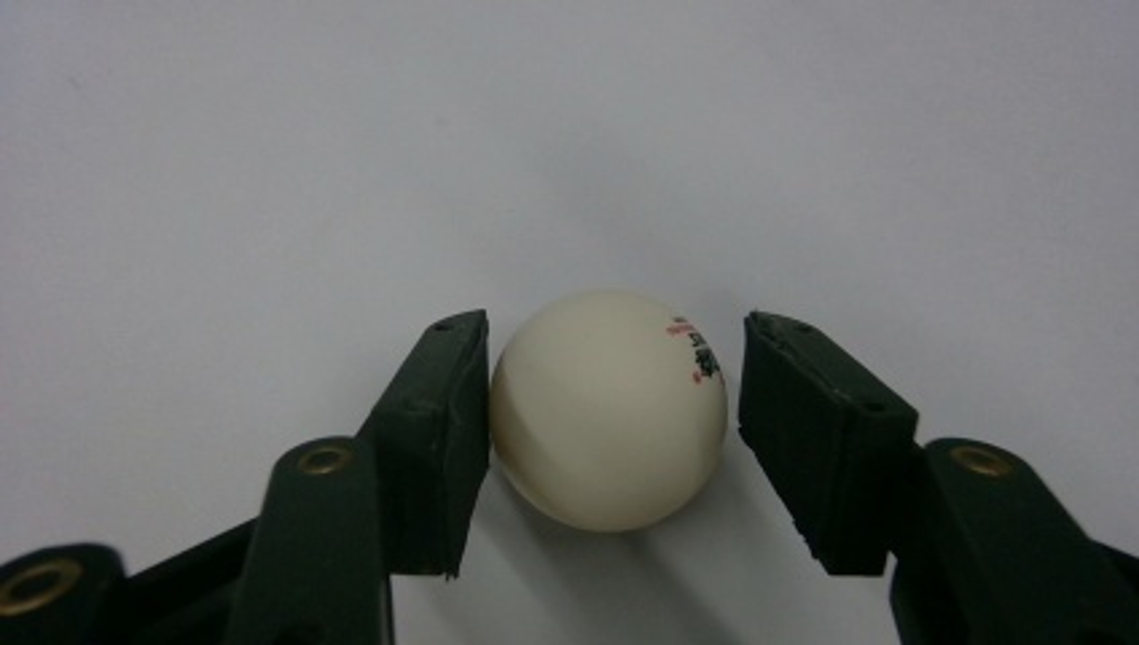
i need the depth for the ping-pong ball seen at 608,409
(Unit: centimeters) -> The ping-pong ball seen at 608,409 appears at a camera distance of 7.9cm.
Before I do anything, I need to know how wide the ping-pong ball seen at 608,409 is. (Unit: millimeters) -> For the ping-pong ball seen at 608,409, the width is 34mm.
